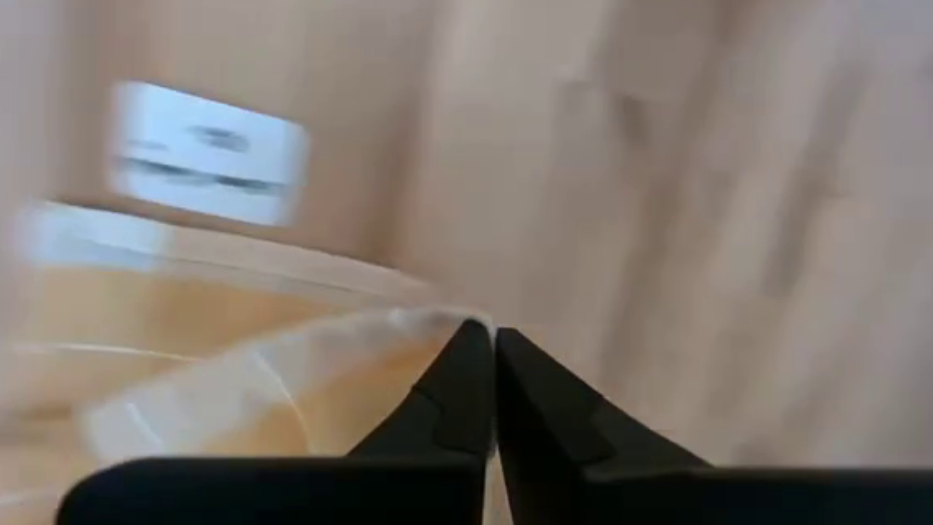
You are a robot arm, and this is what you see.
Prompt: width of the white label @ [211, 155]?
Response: Approx. 34 mm.

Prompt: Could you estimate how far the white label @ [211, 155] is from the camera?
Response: Approx. 159 mm.

